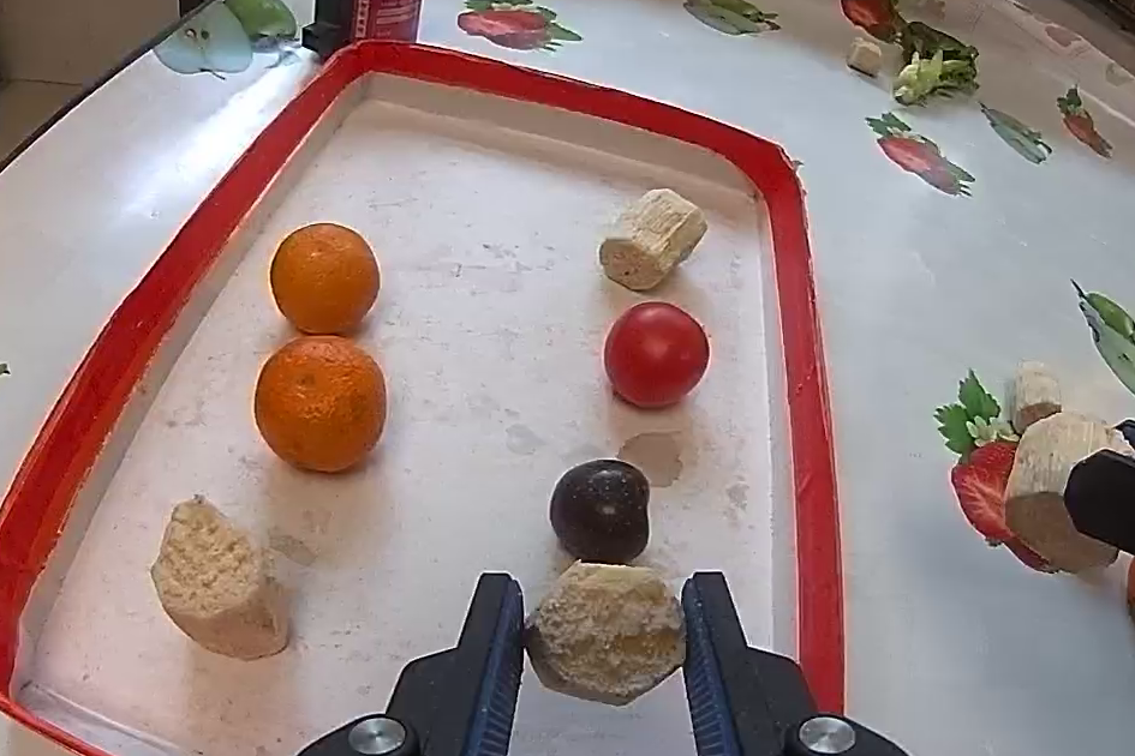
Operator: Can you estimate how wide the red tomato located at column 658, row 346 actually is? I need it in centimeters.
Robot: 3.3 centimeters
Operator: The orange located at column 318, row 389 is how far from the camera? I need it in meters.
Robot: 0.177 meters
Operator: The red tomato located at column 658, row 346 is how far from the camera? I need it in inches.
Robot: 8.7 inches
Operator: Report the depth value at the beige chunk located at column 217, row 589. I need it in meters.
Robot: 0.138 meters
